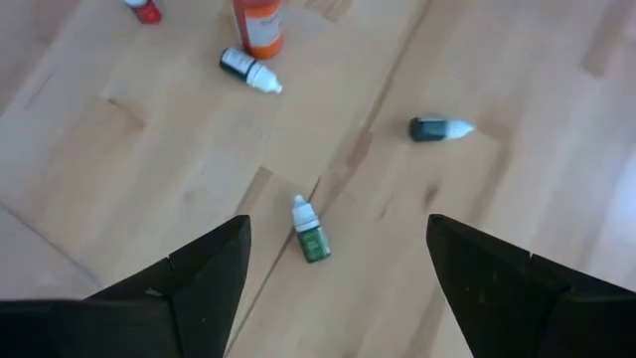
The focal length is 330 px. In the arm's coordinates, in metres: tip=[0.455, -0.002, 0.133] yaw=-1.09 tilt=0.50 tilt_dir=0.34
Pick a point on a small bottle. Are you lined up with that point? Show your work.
Small bottle: pixel (312, 238)
Where the gripper would land: (317, 227)
Gap right in the image: about -0.003 m
Gap up in the image: about -0.008 m
Image right, in the arm's axes = (cos(yaw), sin(yaw)) = (cos(-1.09), sin(-1.09)) = (0.462, -0.887)
Image up, in the arm's axes = (-sin(yaw), cos(yaw)) = (0.887, 0.462)
Move = gap right * image right + gap up * image up = -0.003 * (0.462, -0.887) + (-0.008) * (0.887, 0.462) = (-0.008, -0.001) m
Goal = tip + move = (0.455, -0.002) + (-0.008, -0.001) = (0.447, -0.003) m
Distance to move = sqrt((-0.008)^2 + (-0.001)^2) = 0.008 m
Lined up (within 0.02 m)? 0.008 < 0.02, so yes
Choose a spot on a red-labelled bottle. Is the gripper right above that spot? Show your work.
Red-labelled bottle: pixel (265, 31)
Where the gripper would land: (317, 227)
Gap right in the image: about -0.036 m
Gap up in the image: about 0.127 m
Image right, in the arm's axes = (cos(yaw), sin(yaw)) = (cos(-1.09), sin(-1.09)) = (0.462, -0.887)
Image up, in the arm's axes = (-sin(yaw), cos(yaw)) = (0.887, 0.462)
Move = gap right * image right + gap up * image up = -0.036 * (0.462, -0.887) + 0.127 * (0.887, 0.462) = (0.096, 0.091) m
Goal = tip + move = (0.455, -0.002) + (0.096, 0.091) = (0.551, 0.089) m
Distance to move = sqrt(0.096^2 + 0.091^2) = 0.132 m
Lined up (within 0.02 m)? 0.132 >= 0.02, so no
